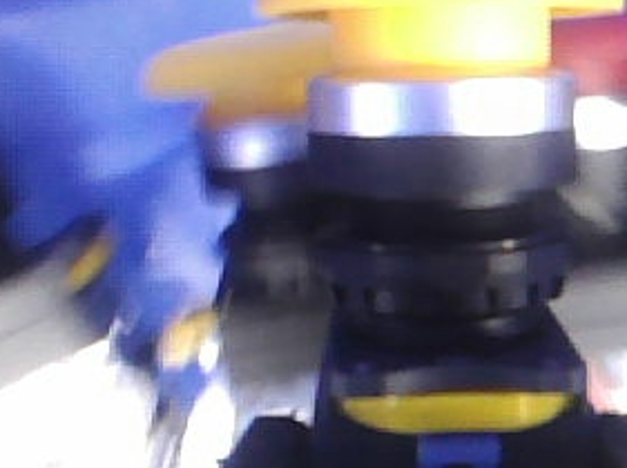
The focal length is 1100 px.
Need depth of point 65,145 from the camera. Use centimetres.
About 19.3 cm
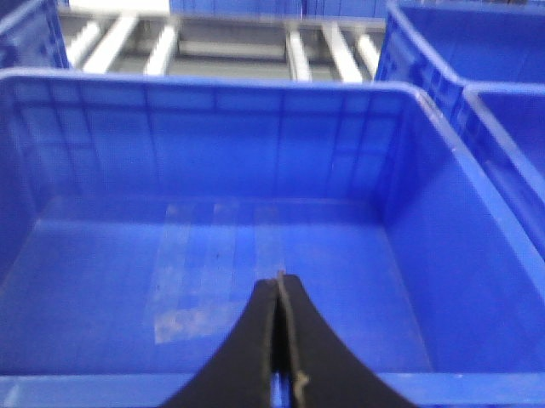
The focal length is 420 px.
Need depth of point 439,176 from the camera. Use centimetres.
About 35.9 cm
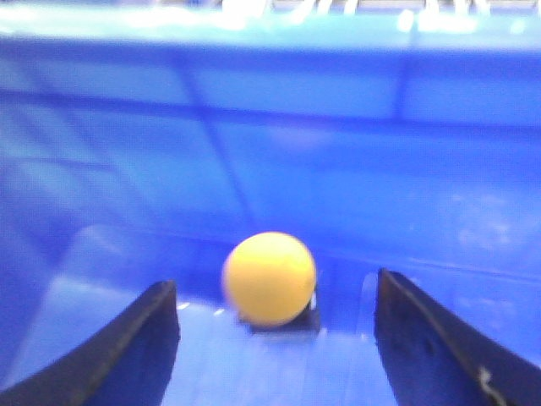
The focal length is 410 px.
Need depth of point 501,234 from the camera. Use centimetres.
About 18.5 cm
